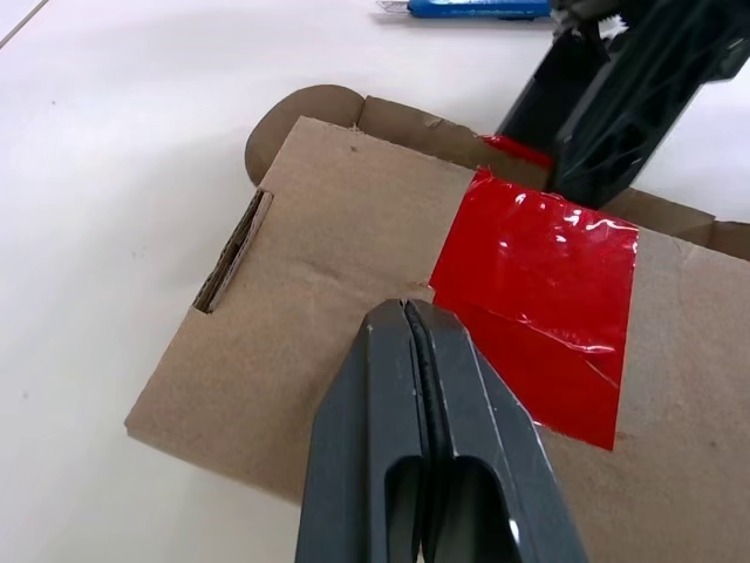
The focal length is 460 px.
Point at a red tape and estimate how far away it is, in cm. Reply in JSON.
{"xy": [534, 269], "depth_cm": 11.1}
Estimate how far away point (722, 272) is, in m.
0.115
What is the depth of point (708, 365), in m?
0.106
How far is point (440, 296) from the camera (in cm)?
10.9
